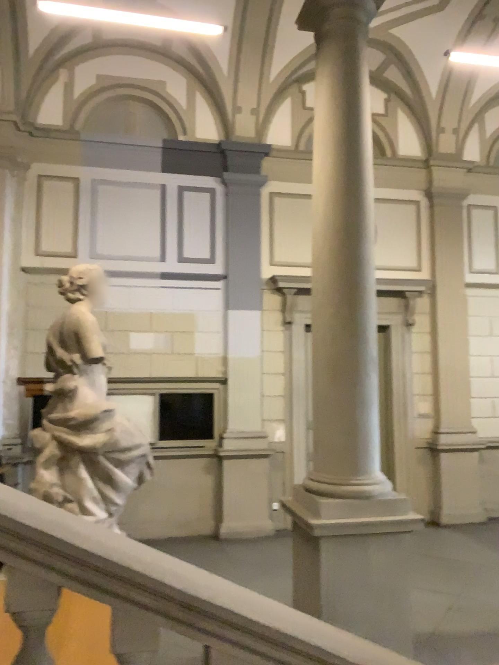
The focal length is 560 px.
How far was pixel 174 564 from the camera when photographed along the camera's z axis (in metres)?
1.65

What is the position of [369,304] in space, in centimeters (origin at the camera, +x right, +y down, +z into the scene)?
(95, -21, 448)

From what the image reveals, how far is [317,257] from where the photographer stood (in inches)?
178

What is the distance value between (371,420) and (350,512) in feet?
2.36

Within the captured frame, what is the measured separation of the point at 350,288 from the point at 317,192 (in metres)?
0.86

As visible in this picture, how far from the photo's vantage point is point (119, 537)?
5.37ft

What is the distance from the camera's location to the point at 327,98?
4.63 metres

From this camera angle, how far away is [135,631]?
1560mm

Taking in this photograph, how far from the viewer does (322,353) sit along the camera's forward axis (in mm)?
4453

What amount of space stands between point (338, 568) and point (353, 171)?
311 centimetres

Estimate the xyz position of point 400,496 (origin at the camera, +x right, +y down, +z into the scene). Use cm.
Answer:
(114, 126, 425)

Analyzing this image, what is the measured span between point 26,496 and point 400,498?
130 inches

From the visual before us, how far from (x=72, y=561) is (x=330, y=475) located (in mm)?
3143

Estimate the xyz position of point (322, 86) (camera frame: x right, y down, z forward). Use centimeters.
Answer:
(60, -206, 469)

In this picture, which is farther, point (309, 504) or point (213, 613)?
point (309, 504)

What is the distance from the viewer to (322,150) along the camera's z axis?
4.64 m

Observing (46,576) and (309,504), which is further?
(309,504)

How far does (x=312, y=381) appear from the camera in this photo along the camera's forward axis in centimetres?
447

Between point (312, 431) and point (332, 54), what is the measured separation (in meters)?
3.10

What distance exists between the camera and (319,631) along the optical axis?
1.64 metres
